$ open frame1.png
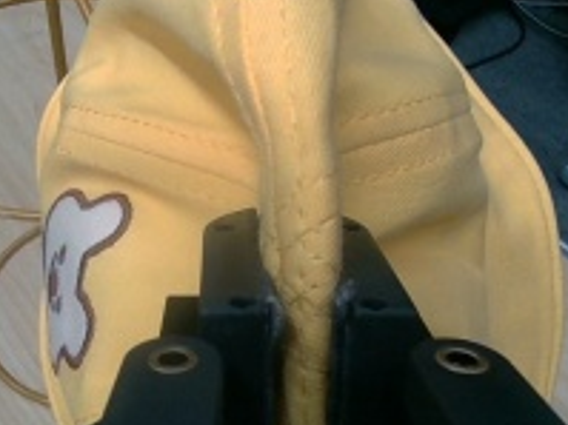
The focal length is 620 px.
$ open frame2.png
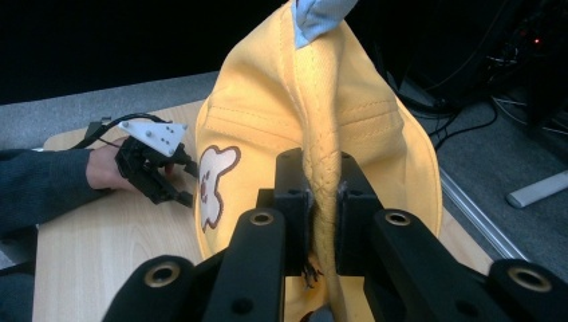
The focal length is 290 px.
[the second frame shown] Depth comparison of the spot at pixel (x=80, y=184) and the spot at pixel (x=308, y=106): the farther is the spot at pixel (x=80, y=184).
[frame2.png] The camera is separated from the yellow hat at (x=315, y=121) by 0.09 m.
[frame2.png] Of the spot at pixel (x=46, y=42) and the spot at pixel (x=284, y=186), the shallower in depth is the spot at pixel (x=284, y=186).
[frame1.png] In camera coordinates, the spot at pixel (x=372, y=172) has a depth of 0.13 m.
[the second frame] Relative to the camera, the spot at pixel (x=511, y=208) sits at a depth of 1.25 m.
